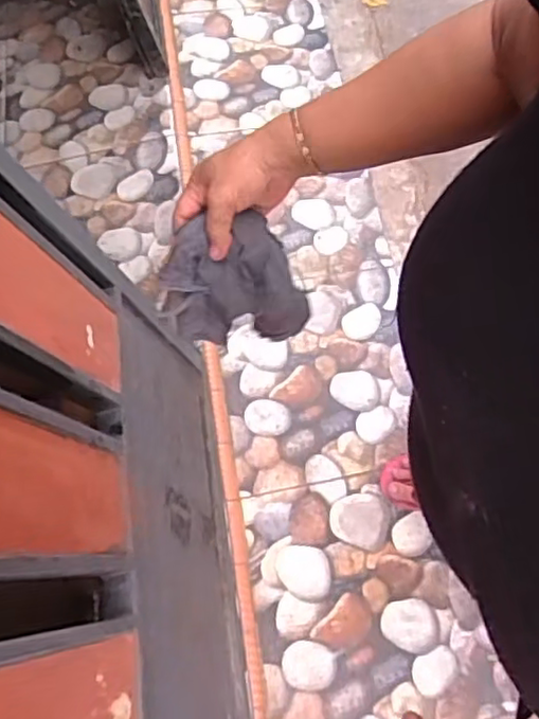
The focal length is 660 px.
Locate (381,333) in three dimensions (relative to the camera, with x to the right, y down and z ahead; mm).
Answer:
(215, -54, 1250)

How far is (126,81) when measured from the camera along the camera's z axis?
54.32 inches

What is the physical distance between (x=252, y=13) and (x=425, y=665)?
4.536 ft

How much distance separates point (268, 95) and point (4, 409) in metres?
1.086

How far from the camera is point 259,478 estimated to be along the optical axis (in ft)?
3.837

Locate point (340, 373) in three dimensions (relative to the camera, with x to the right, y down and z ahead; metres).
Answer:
(0.132, 0.019, 1.217)

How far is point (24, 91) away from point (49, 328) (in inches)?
41.23

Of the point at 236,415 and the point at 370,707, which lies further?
the point at 236,415

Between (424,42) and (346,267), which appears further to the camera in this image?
(346,267)

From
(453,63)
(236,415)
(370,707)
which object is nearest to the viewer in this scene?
(453,63)

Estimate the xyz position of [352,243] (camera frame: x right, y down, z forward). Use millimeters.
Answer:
(170, -242, 1322)

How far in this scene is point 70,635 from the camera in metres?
0.578

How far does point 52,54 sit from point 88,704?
4.374 feet

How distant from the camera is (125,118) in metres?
1.363

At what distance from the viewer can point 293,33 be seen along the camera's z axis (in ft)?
4.799

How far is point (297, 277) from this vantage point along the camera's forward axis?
4.227ft

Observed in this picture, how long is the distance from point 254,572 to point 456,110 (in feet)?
2.821

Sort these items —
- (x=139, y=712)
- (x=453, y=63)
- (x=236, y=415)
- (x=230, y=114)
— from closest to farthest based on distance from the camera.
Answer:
1. (x=453, y=63)
2. (x=139, y=712)
3. (x=236, y=415)
4. (x=230, y=114)

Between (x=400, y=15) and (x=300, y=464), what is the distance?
3.493 feet

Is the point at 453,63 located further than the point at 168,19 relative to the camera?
No

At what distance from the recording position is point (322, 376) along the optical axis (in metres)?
1.228

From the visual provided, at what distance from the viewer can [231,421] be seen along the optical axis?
3.935 feet

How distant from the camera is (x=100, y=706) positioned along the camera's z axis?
0.603m
